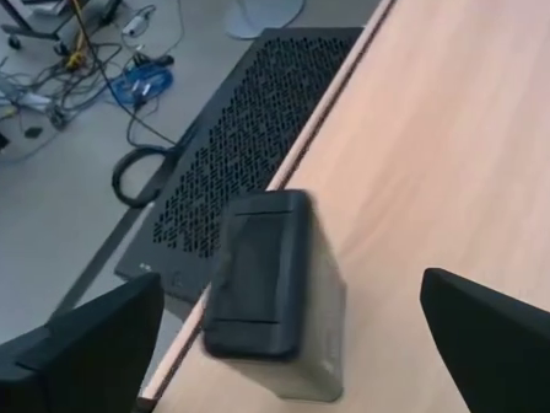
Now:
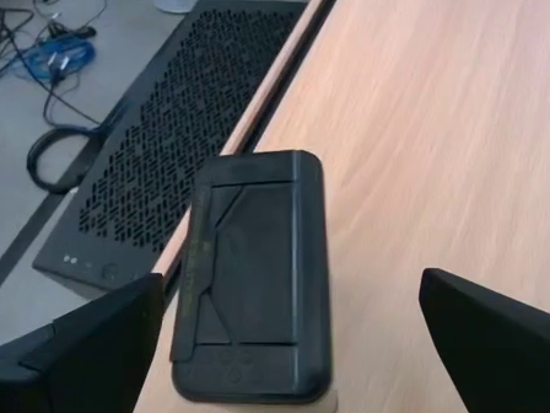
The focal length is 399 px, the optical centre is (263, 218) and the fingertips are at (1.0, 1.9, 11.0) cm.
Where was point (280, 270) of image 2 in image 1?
[274, 273]
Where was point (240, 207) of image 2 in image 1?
[251, 230]
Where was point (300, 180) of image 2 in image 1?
[294, 210]
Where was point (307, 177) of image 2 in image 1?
[300, 208]
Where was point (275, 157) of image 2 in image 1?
[278, 195]
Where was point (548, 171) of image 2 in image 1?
out of view
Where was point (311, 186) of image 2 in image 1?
[303, 214]
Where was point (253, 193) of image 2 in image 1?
[261, 220]
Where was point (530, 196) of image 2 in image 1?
[539, 202]
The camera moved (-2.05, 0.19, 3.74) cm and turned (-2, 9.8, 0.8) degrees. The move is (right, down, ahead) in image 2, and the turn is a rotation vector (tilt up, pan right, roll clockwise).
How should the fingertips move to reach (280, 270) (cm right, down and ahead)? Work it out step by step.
In image 1: (274, 273)
Lens distortion: small
With the camera's turn undone = (274, 273) rotated by (2, -9.8, -0.8) degrees = (206, 260)
Parallax in x = 206 − 280 = -74 px
Pixels from centre = 206 − 263 = -57 px
Depth = (focal length × move right − pixels from centre × move ahead) ÷ parallax = (399 × (-2.05) − (-57) × 3.74) ÷ (-74) = (-817.95 − (-213.18)) ÷ (-74) = -604.77 ÷ (-74) = 8.2 cm
Right of the camera = (x − centre x) × depth ÷ focal length = (280 − 263) × 8.2 ÷ 399 = 0.3 cm
Down from the camera = (y − centre y) × depth ÷ focal length = (270 − 218) × 8.2 ÷ 399 = 1.1 cm
From the fingertips = (right, down, depth) − fingertips = (0.3, 1.1, 8.2) − (1.0, 1.9, 11.0) = (-0.7, -0.8, -2.8) cm
Between the fingers? maybe
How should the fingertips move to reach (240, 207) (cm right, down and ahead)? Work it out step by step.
In image 1: (251, 230)
Lens distortion: small
With the camera's turn undone = (251, 230) rotated by (2, -9.8, -0.8) degrees = (182, 217)
Parallax in x = 182 − 240 = -58 px
Pixels from centre = 182 − 263 = -81 px
Depth = (focal length × move right − pixels from centre × move ahead) ÷ parallax = (399 × (-2.05) − (-81) × 3.74) ÷ (-58) = (-817.95 − (-302.94)) ÷ (-58) = -515.01 ÷ (-58) = 8.9 cm
Right of the camera = (x − centre x) × depth ÷ focal length = (240 − 263) × 8.9 ÷ 399 = -0.5 cm
Down from the camera = (y − centre y) × depth ÷ focal length = (207 − 218) × 8.9 ÷ 399 = -0.2 cm
From the fingertips = (right, down, depth) − fingertips = (-0.5, -0.2, 8.9) − (1.0, 1.9, 11.0) = (-1.5, -2.1, -2.1) cm
Between the fingers? no
